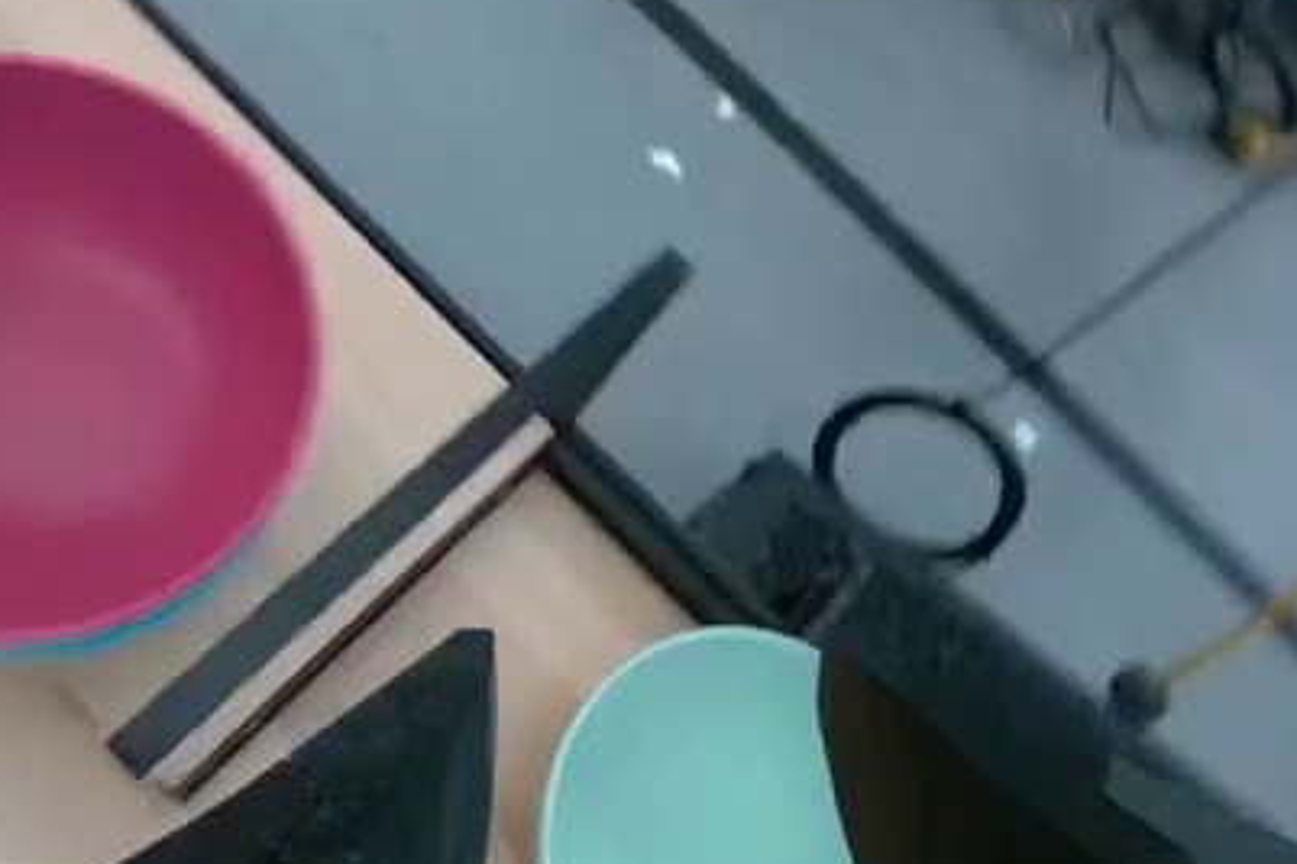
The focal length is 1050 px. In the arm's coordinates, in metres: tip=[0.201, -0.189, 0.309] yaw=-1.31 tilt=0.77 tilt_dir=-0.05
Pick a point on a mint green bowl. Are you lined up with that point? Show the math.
Mint green bowl: pixel (697, 842)
Going straight down, the gripper lands at: (348, 825)
Gap right in the picture: about 0.131 m
Gap up in the picture: about -0.005 m
Picture right, in the arm's axes = (cos(yaw), sin(yaw)) = (cos(-1.31), sin(-1.31)) = (0.258, -0.966)
Picture up, in the arm's axes = (-sin(yaw), cos(yaw)) = (0.966, 0.258)
Move = gap right * picture right + gap up * picture up = 0.131 * (0.258, -0.966) + (-0.005) * (0.966, 0.258) = (0.029, -0.128) m
Goal = tip + move = (0.201, -0.189) + (0.029, -0.128) = (0.230, -0.317) m
Distance to move = sqrt(0.029^2 + (-0.128)^2) = 0.131 m
Lined up (within 0.02 m)? 0.131 >= 0.02, so no
